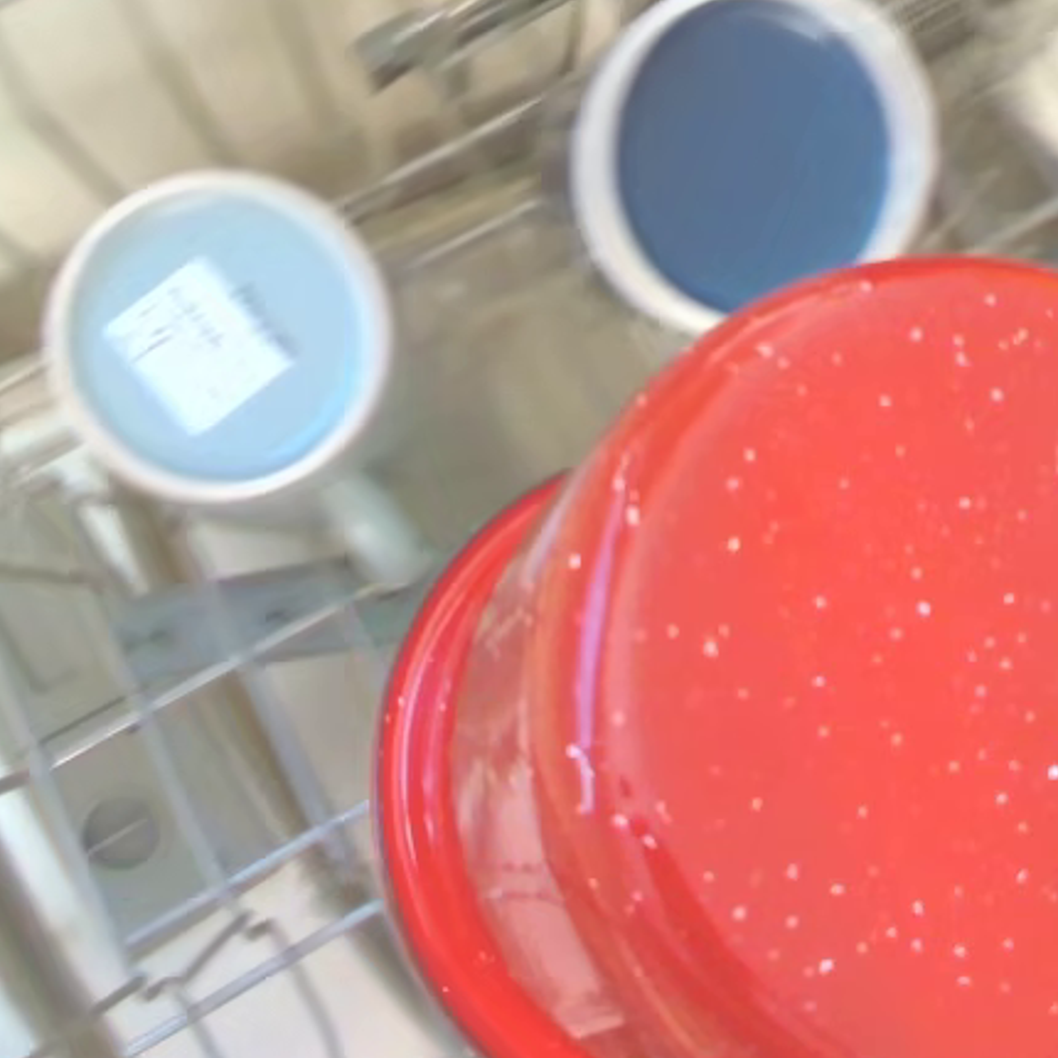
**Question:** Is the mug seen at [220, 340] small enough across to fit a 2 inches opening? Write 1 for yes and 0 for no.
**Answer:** 0

